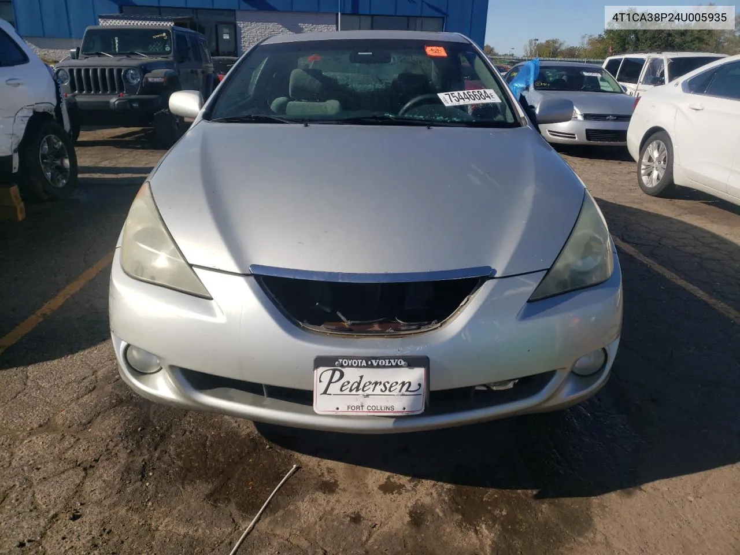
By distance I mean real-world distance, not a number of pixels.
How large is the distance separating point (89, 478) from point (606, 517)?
1.79 m

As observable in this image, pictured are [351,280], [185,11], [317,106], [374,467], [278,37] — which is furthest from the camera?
[185,11]

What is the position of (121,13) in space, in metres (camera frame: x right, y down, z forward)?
(-9.51, -10.12, 22.02)

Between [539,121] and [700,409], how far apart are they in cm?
175

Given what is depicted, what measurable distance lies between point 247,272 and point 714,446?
6.37 feet

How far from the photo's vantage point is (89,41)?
29.6 ft

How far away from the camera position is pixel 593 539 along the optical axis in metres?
1.84

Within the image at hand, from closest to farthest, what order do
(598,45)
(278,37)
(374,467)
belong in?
1. (374,467)
2. (278,37)
3. (598,45)

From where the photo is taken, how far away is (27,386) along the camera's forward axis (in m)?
2.57

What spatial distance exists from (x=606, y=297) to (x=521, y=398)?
1.44 ft

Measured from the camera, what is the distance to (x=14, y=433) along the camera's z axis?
2262mm

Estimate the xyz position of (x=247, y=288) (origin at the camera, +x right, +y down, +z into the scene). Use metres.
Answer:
(-0.37, 0.03, 1.72)

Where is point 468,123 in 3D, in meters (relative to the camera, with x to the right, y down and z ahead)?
(0.48, -0.76, 2.82)

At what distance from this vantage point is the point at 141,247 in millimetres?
1938

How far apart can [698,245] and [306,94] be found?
11.3ft

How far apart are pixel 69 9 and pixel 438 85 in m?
23.5

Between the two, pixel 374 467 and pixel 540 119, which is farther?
pixel 540 119

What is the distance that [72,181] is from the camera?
18.6 feet

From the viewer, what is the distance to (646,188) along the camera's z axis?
630 cm

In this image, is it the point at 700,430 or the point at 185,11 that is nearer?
the point at 700,430

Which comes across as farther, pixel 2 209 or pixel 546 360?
pixel 2 209

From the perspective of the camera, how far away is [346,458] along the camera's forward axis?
7.23 ft

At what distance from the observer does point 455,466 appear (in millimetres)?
2158
